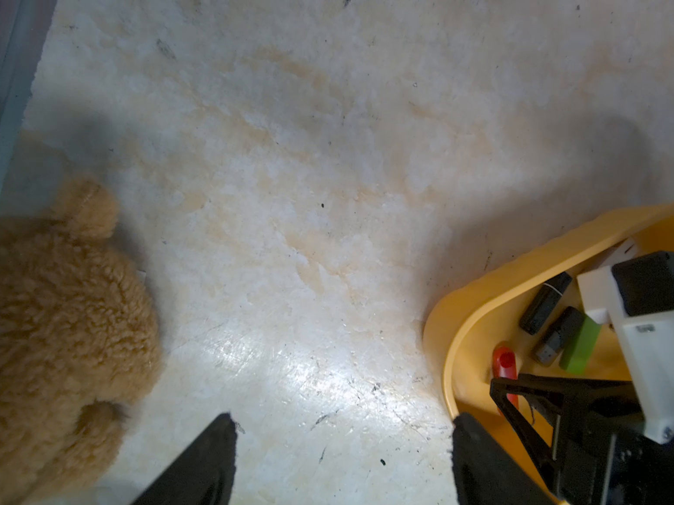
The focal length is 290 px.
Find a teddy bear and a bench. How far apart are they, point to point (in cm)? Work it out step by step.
Teddy bear: at (36, 316), depth ≈ 13.6 cm
Bench: at (306, 225), depth ≈ 22.2 cm
Difference across the image ≈ 12.4 cm
Depth difference = 22.2 − 13.6 = 8.6 cm
Total distance = √(difference across the image² + depth difference²) = √(12.4² + 8.6²) = 15.1 cm
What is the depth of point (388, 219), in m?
0.230
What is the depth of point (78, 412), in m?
0.164
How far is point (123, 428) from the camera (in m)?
0.221
